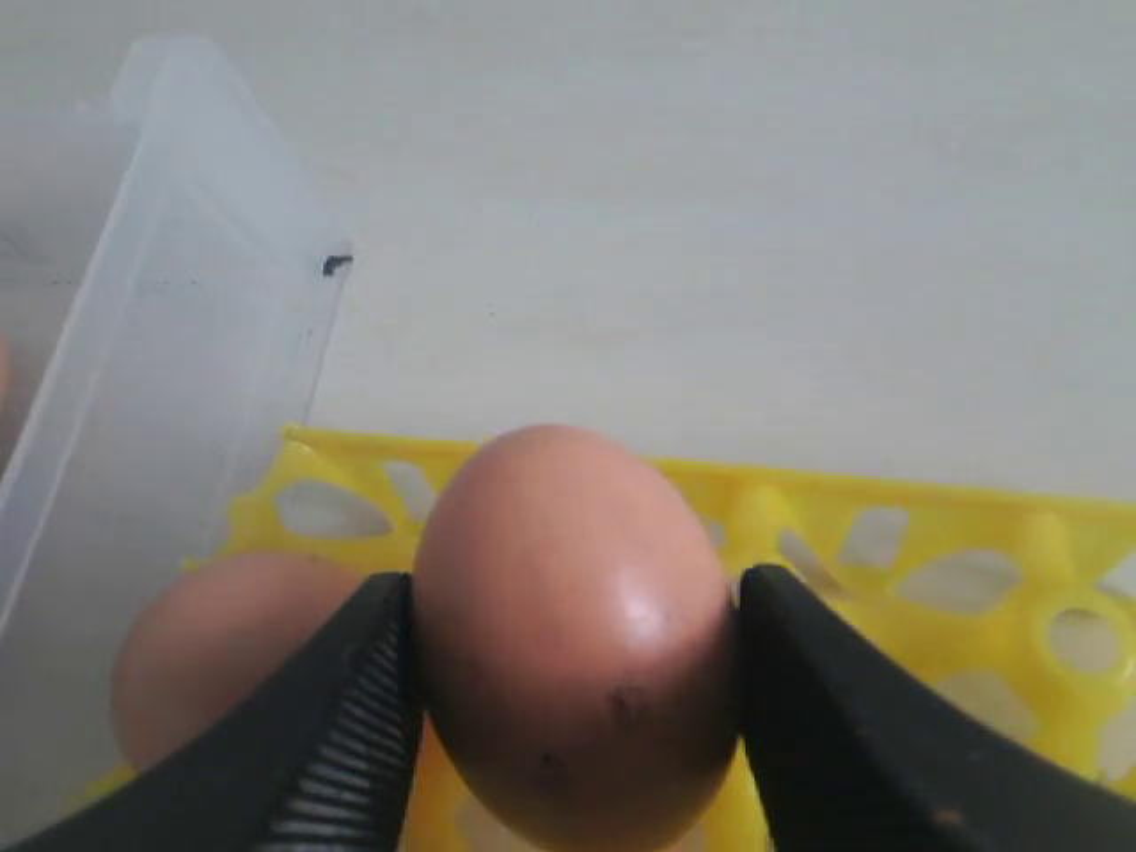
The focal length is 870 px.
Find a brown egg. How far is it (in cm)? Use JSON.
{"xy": [574, 611], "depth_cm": 9.6}
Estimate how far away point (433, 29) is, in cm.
27.2
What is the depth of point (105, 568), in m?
0.200
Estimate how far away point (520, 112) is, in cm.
25.3
